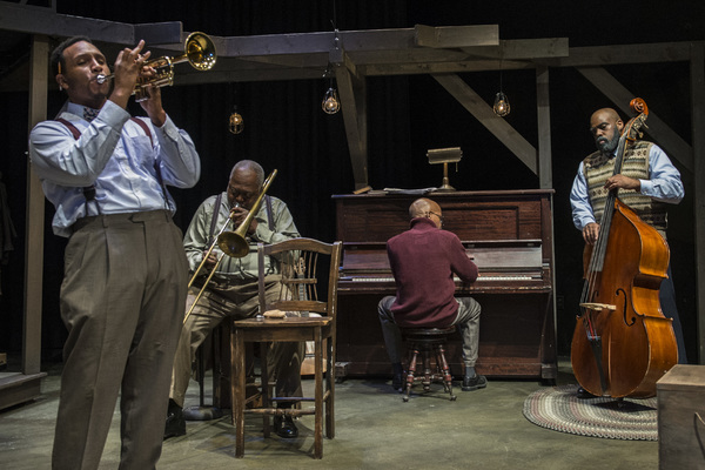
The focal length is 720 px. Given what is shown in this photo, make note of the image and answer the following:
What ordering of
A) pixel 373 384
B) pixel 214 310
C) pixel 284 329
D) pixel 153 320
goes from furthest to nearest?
pixel 373 384, pixel 214 310, pixel 284 329, pixel 153 320

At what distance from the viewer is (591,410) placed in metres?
4.34

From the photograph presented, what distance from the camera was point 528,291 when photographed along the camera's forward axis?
209 inches

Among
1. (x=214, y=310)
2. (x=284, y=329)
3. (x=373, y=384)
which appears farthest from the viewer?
(x=373, y=384)

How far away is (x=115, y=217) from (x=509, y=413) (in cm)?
301

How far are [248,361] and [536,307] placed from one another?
239cm

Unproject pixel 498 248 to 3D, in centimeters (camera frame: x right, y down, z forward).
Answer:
(115, 11, 566)

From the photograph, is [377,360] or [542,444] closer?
[542,444]

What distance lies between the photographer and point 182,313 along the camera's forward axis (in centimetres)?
238

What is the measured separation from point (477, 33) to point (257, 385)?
3.13 metres

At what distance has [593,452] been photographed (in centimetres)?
345

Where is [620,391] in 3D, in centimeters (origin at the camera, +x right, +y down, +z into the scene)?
(151, 88, 406)

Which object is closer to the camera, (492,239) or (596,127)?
(596,127)

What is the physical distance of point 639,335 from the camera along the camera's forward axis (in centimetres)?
388

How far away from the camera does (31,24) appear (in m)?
4.96

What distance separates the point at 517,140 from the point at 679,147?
4.62ft

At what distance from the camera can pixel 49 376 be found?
6160 mm

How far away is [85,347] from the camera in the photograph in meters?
2.19

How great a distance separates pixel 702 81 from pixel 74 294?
18.9ft

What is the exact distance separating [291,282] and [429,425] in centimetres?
115

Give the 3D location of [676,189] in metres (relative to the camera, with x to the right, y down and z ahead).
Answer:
(1.97, -0.28, 4.40)

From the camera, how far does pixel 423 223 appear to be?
504cm
